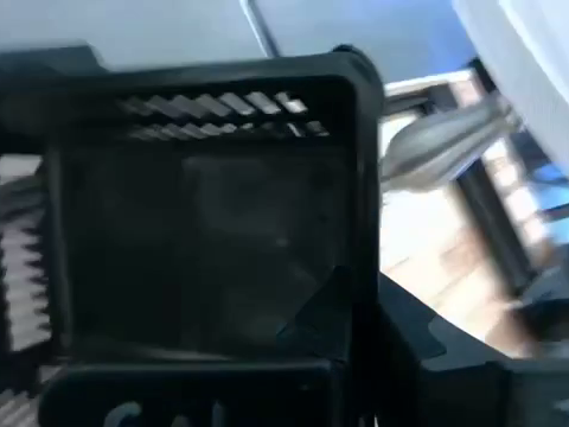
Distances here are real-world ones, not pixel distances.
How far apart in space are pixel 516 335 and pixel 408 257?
20.6cm

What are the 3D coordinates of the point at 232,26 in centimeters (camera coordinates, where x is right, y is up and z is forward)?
(-5.4, 19.7, 41.2)

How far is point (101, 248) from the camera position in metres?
0.180

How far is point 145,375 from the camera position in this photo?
3.7 centimetres

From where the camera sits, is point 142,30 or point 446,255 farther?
point 446,255

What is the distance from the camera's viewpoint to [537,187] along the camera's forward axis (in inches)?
23.04

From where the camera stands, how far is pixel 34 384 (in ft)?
0.770

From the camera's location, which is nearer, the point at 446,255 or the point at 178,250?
the point at 178,250

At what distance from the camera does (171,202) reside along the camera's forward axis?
0.167 m

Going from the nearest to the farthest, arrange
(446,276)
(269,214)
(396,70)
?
1. (269,214)
2. (446,276)
3. (396,70)

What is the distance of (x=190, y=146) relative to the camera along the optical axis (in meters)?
0.160

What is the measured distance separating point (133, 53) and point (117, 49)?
0.041ft

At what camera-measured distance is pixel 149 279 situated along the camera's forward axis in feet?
0.572

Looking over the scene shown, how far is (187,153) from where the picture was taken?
0.532 ft

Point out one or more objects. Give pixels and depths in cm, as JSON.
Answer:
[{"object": "black basket", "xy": [208, 225], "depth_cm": 16.4}]

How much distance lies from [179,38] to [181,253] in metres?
0.286

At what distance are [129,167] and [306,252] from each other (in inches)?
3.32

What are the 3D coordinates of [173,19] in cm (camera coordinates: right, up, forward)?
(-10.7, 18.8, 38.3)
